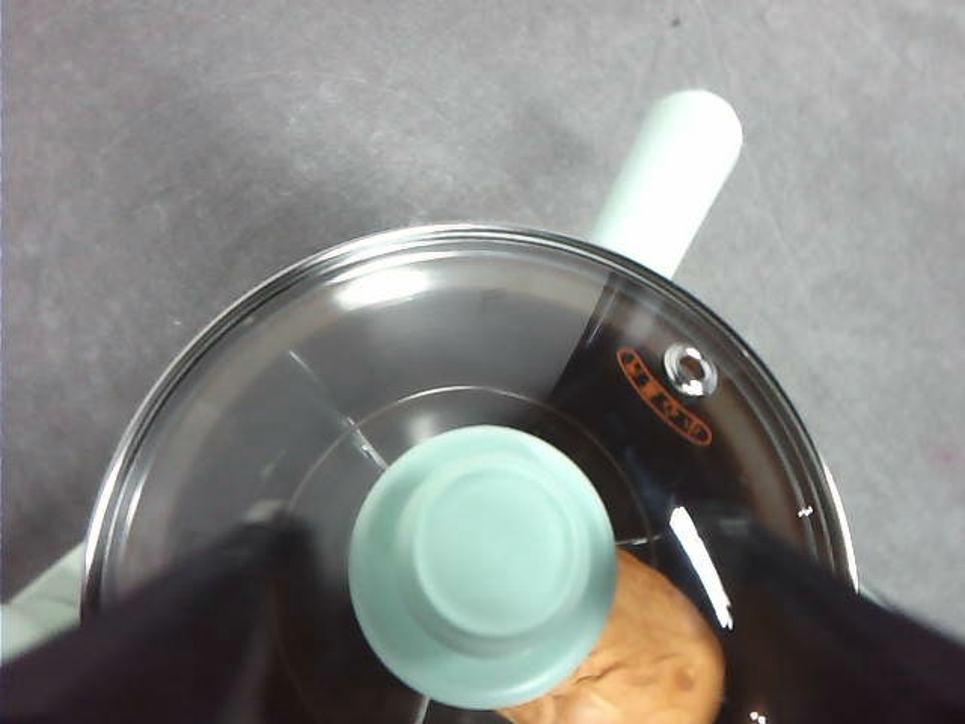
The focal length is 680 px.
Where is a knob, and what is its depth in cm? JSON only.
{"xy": [483, 563], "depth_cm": 10.3}
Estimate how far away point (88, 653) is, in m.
0.078
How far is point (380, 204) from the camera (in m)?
0.333
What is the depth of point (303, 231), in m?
0.325
